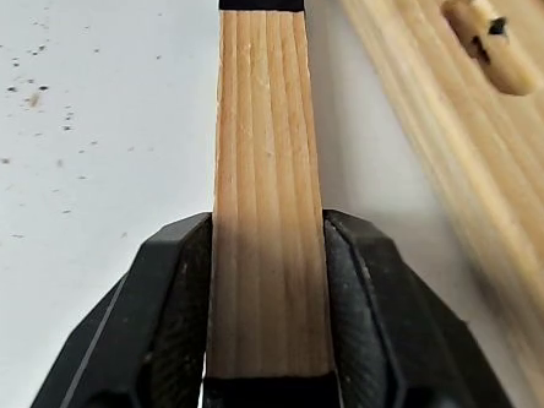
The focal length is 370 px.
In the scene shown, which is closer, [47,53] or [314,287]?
[314,287]

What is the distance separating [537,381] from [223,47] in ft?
0.38

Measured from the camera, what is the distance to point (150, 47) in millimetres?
130

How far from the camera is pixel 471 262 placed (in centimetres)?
9.9

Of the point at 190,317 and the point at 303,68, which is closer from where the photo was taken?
the point at 190,317

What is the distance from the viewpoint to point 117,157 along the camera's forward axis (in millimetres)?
115

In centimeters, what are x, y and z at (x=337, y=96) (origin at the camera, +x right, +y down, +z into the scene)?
(2.2, -3.6, 12.5)

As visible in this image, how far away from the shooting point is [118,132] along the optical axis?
11.8 centimetres

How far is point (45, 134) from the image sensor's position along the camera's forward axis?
0.12m

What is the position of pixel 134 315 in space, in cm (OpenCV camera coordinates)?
(-2.3, 1.8, 6.1)

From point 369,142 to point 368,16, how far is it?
0.130 feet

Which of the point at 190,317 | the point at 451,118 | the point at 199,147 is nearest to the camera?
the point at 190,317

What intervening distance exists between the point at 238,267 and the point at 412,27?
81mm

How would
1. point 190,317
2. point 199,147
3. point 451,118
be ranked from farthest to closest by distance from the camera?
point 199,147
point 451,118
point 190,317

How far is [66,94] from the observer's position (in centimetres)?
12.3

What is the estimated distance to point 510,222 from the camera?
80mm

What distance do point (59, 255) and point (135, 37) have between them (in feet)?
0.26

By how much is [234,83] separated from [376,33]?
0.05 meters

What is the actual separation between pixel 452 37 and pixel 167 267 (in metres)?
0.09

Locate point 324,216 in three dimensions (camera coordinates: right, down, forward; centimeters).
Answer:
(1.3, 0.3, 9.2)

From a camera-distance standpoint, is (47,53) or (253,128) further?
(47,53)

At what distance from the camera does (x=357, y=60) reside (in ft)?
0.42

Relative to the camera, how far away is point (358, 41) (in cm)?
13.1
